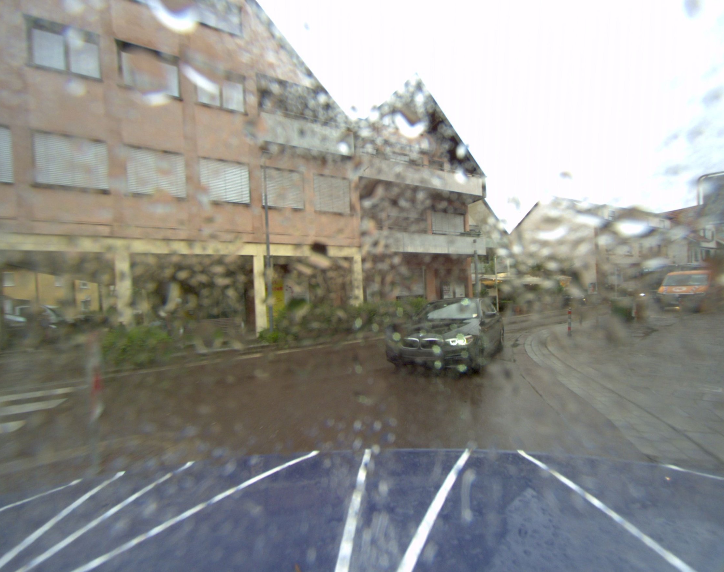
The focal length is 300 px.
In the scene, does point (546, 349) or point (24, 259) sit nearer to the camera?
point (546, 349)

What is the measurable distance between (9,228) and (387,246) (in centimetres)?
1249

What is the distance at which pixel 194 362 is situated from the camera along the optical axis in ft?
26.3

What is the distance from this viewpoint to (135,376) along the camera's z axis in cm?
728

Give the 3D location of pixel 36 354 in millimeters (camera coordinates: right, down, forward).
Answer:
(-10628, 2250, 9864)

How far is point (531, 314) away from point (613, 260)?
14.7 metres

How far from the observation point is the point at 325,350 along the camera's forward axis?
10.00 metres

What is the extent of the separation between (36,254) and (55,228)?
2.73 feet

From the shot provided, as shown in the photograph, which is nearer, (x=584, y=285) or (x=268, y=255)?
(x=268, y=255)

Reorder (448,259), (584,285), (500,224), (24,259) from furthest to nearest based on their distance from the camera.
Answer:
(500,224) → (584,285) → (448,259) → (24,259)

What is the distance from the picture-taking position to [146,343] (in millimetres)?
7615

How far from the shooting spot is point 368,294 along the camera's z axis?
51.6ft

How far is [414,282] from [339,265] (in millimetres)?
5065

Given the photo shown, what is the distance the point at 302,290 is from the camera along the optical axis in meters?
14.4

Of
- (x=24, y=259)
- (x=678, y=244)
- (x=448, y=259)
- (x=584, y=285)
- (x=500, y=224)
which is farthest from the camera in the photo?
(x=678, y=244)

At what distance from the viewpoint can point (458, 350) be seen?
5.41 m

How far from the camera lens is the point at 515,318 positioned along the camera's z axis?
17446 mm

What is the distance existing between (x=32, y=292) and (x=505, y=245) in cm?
4870

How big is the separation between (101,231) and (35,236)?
141 centimetres

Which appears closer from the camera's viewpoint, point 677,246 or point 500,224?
point 500,224

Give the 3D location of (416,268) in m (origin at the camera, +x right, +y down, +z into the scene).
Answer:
(3.19, -0.98, 17.26)

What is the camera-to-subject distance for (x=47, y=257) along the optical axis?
352 inches

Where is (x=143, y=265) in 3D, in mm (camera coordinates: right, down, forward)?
(-8308, -749, 11591)
